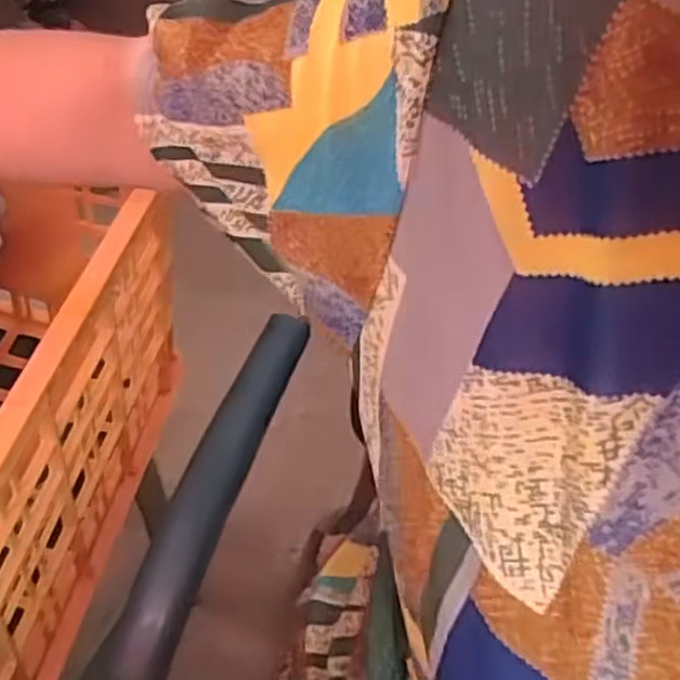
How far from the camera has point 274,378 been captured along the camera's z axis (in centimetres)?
48.7

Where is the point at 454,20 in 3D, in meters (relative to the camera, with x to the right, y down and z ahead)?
(0.030, -0.086, 0.199)

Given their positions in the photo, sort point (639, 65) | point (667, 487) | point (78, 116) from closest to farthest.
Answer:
1. point (639, 65)
2. point (667, 487)
3. point (78, 116)

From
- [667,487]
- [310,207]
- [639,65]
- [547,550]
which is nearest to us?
[639,65]

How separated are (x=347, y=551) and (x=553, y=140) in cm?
39.6

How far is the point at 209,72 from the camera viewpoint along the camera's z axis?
0.279m

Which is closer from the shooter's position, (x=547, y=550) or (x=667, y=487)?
(x=667, y=487)

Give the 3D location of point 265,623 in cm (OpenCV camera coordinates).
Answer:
(-11.5, 37.5, 110.4)

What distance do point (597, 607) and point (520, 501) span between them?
0.096 ft

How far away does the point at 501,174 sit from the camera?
0.205m

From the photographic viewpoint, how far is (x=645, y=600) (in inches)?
8.91

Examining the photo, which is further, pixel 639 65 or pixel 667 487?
pixel 667 487

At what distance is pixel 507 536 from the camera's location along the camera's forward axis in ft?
0.795

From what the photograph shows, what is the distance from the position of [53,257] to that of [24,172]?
0.341 m

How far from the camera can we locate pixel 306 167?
0.869ft

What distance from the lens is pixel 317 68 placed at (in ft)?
0.791

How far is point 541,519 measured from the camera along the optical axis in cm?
23.7

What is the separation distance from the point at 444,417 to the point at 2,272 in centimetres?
55.5

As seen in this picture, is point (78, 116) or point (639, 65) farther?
point (78, 116)

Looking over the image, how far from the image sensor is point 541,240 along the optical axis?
0.206m

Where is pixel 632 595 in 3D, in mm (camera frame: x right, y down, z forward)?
(70, 61, 226)

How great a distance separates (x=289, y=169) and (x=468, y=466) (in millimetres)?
116

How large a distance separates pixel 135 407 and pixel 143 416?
0.013m
